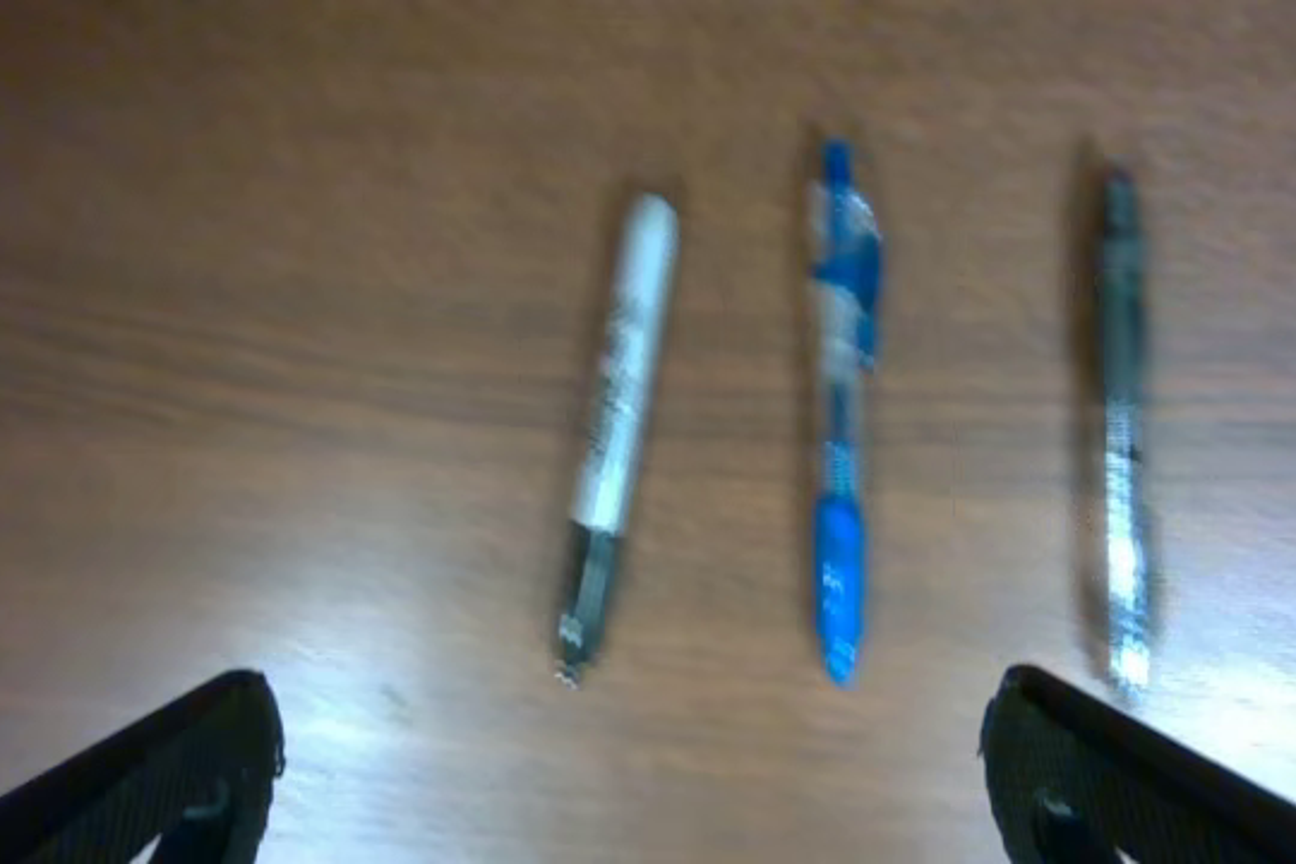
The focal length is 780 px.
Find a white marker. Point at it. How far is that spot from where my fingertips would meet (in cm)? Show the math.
Where the fingertips would meet: at (637, 710), depth: about 9.5 cm
White marker: at (646, 265), depth: about 19.5 cm
Forward = object depth - fingertip depth = 19.5 - 9.5 = 10.0 cm
Right of the fingertips: about 0.1 cm
Down from the fingertips: about -7.6 cm
Total distance = sqrt(forward^2 + right^2 + down^2) = sqrt(10.0^2 + 0.1^2 + (-7.6)^2) = 12.6 cm
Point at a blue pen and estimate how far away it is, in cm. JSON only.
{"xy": [848, 243], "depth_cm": 18.6}
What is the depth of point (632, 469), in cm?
21.5
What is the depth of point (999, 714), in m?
0.09
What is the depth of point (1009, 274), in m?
0.19
